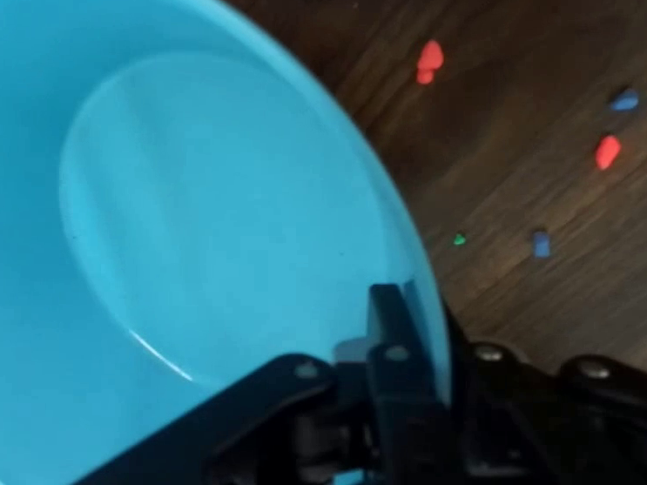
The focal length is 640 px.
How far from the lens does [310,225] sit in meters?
0.191

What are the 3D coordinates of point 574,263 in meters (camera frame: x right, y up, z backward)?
(0.083, -0.007, -0.217)

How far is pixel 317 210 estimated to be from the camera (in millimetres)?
187

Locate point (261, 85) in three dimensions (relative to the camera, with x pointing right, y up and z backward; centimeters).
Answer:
(-1.7, 4.3, -17.7)

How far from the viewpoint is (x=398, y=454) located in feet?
0.296

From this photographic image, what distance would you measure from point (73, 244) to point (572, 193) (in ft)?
0.562

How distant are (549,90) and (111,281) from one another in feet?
0.526

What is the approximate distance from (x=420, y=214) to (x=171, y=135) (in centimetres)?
8.6

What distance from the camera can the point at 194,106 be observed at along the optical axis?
18.9 cm

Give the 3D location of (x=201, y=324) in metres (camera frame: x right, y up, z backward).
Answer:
(-0.044, -0.029, -0.226)

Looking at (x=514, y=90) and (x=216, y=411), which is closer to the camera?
(x=216, y=411)

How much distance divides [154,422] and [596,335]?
0.524 feet

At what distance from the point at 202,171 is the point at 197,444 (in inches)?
4.59

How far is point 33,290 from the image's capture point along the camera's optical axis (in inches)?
8.64

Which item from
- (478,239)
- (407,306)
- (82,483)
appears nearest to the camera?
(82,483)

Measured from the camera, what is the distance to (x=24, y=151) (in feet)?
0.664

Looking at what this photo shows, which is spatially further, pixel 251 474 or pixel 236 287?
pixel 236 287

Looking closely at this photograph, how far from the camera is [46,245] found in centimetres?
22.2

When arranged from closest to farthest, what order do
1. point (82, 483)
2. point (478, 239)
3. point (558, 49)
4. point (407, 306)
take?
point (82, 483) < point (407, 306) < point (558, 49) < point (478, 239)

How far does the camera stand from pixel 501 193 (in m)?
0.210

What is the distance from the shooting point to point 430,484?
3.28 inches

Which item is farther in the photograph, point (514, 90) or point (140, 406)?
point (140, 406)

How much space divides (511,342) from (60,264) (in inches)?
6.56
